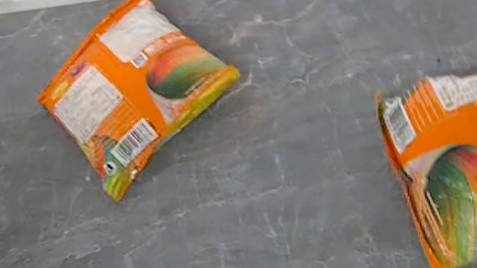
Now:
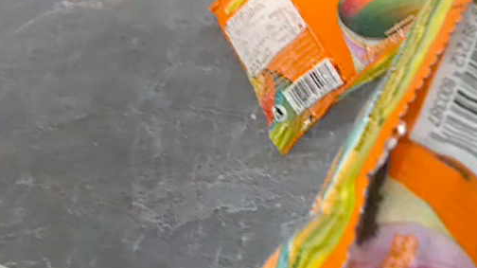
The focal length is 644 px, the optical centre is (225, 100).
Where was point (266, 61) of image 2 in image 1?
[93, 129]
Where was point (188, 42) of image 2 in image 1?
[20, 130]
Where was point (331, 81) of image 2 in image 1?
[149, 136]
